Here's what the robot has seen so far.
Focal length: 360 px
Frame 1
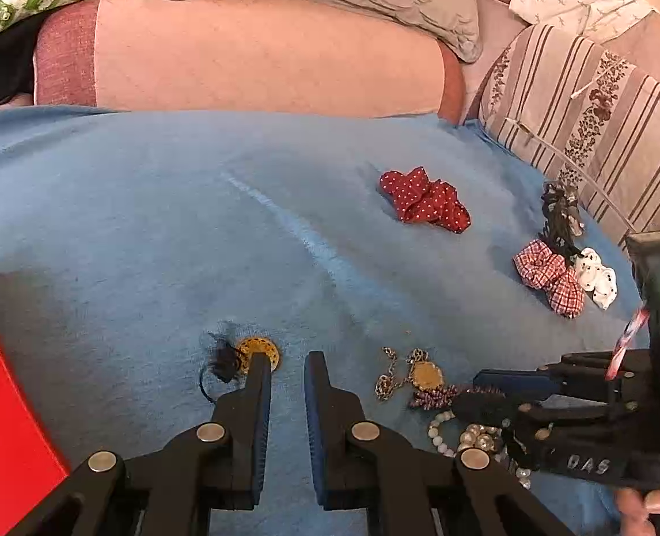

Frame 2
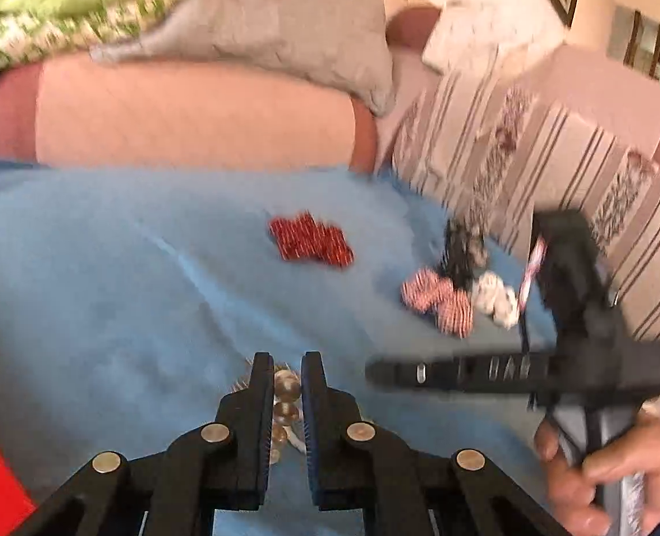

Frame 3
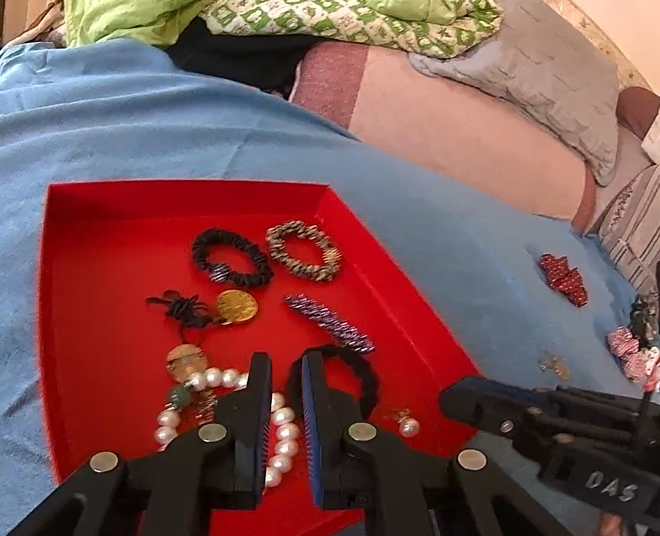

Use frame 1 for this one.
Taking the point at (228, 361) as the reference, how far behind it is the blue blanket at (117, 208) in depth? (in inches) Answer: 2.2
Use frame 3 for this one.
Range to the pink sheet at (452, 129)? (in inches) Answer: 24.1
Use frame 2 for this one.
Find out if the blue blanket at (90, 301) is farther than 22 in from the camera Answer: Nope.
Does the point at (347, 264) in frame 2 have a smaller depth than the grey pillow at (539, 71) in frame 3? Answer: Yep.
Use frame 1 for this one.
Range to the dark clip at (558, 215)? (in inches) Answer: 17.3
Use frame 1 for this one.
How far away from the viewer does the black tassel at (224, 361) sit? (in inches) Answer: 7.2
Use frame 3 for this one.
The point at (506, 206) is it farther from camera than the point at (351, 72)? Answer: Yep.
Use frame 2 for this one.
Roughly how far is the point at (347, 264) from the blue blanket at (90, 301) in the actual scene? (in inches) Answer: 10.9
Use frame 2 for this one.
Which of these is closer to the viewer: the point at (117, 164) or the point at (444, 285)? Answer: point at (444, 285)
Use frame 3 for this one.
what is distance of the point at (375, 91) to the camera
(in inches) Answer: 22.3
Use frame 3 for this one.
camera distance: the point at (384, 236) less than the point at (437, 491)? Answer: Nope.
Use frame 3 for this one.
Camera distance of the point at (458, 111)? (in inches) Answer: 23.7
